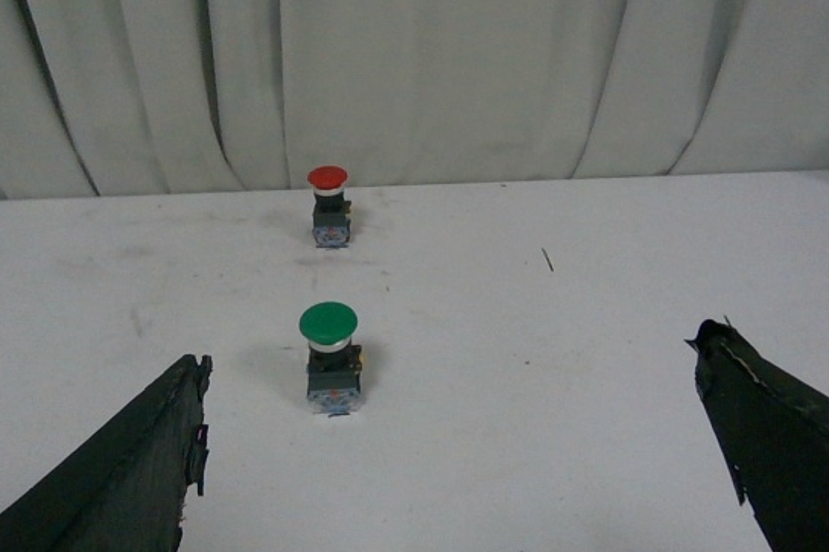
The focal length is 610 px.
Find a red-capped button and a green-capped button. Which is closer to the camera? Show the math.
Red-capped button: at (324, 177), depth ≈ 58.2 cm
Green-capped button: at (327, 321), depth ≈ 39.9 cm
Compare the depths: 39.9 < 58.2
Closer: green-capped button
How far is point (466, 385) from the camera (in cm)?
44.6
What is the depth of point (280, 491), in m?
0.375
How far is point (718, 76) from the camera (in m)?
0.628
